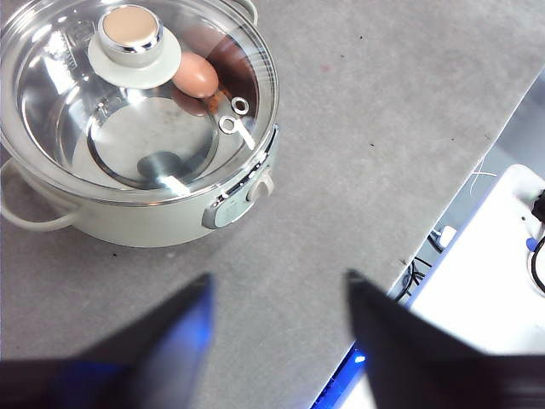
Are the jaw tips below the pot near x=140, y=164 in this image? yes
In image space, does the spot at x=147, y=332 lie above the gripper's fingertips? no
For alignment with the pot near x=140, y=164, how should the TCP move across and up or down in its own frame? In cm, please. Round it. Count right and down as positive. [-15, 4]
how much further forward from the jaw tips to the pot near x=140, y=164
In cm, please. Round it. 30
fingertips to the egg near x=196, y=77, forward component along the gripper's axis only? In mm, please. 320
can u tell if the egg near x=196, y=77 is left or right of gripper left
